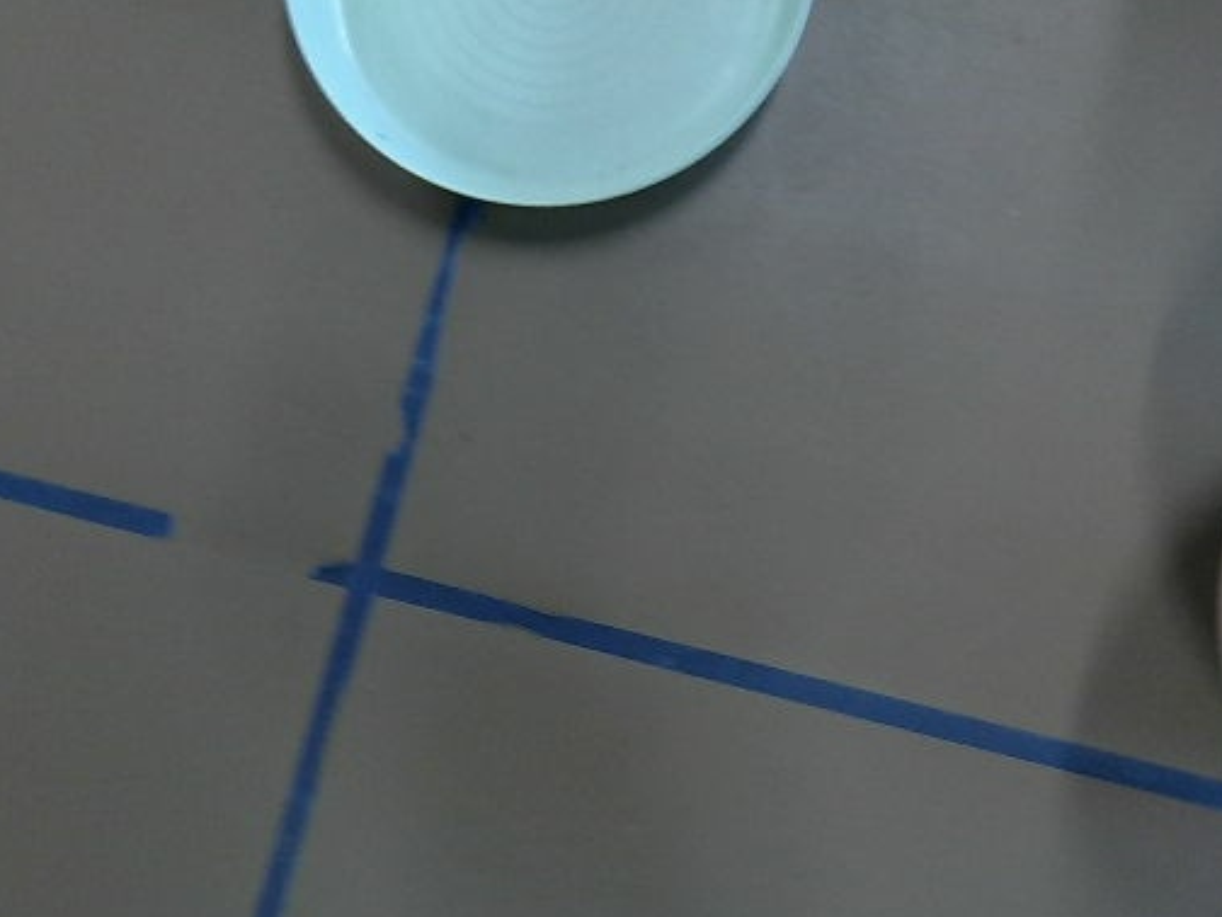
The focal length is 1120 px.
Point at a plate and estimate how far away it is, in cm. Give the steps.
Location: (527, 49)
Edges: (301, 52), (791, 52)
Apparent span = 791 − 301 = 490 px
Actual span ≈ 17.0 cm
Depth = focal length × actual span ÷ apparent span = 1120 × 17.0 ÷ 490 = 38.9 cm
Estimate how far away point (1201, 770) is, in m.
0.39
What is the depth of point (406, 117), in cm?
39.9
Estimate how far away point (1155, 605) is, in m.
0.39
